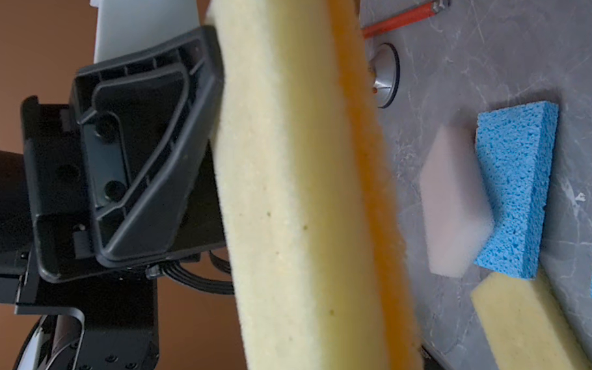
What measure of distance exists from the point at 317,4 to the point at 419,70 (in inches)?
16.20

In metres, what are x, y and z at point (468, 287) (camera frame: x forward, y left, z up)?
(0.395, -0.164, -0.090)

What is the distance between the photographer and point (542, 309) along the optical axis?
288mm

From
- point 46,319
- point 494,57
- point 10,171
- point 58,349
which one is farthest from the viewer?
point 494,57

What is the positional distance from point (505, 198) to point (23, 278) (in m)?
0.30

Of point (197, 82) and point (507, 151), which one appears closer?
point (197, 82)

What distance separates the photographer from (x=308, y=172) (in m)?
0.08

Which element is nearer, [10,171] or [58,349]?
[10,171]

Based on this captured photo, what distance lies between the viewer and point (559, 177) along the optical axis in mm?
293

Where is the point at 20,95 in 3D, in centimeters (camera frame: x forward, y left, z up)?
(58.9, 32.5, 10.2)

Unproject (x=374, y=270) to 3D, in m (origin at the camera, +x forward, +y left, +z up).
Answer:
(0.079, -0.015, -0.015)

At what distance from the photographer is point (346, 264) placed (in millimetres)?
78

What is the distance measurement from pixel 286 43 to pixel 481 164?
1.007ft

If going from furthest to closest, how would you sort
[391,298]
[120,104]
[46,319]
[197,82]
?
1. [46,319]
2. [120,104]
3. [197,82]
4. [391,298]

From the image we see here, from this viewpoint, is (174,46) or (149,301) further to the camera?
(149,301)

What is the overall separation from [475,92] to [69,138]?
0.32 m

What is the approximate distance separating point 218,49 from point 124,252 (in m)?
0.08

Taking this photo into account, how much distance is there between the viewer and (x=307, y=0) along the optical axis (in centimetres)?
8.4

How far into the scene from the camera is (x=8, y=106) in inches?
23.23

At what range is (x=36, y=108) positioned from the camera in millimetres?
181

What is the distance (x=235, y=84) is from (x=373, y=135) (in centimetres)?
3.8

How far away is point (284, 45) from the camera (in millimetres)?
83

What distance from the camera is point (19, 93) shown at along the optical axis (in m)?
0.59
